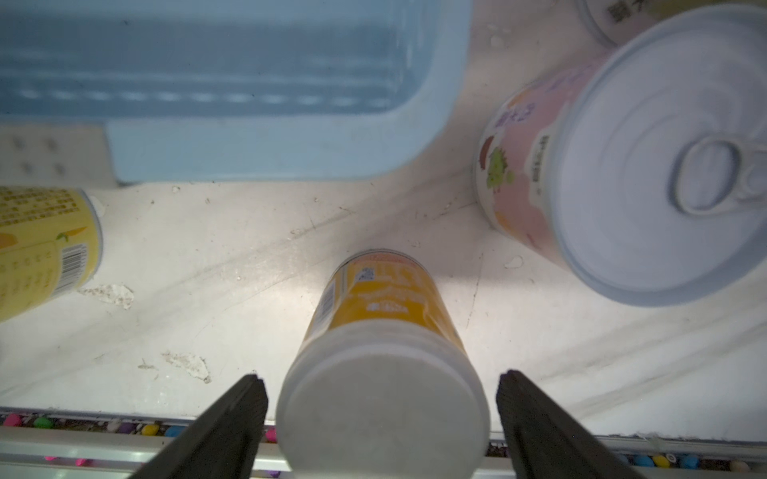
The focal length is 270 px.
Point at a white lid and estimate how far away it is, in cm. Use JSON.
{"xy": [382, 404], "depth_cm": 7.7}
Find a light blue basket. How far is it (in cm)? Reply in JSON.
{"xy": [233, 54], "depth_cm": 12.1}
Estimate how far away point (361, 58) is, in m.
0.121
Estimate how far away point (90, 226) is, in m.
0.136
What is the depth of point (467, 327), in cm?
15.6
